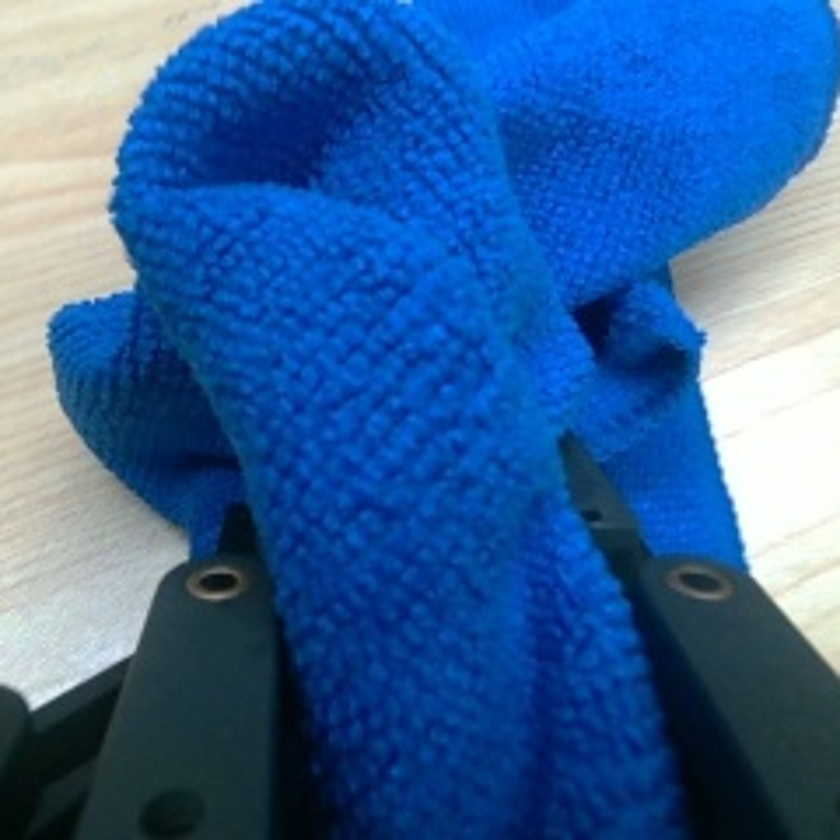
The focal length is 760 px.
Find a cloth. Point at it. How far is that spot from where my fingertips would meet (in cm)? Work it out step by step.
Where the fingertips would meet: at (401, 470), depth ≈ 11.4 cm
Cloth: at (418, 435), depth ≈ 6.7 cm
Ahead = object depth − fingertip depth = 6.7 − 11.4 = -4.7 cm
Right of the fingertips ≈ -0.2 cm
Down from the fingertips ≈ -0.6 cm
Straight-line distance = √(ahead² + right² + down²) = √((-4.7)² + (-0.2)² + (-0.6)²) = 4.7 cm
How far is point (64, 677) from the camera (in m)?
0.118
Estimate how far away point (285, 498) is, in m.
0.069
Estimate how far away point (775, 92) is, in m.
0.115
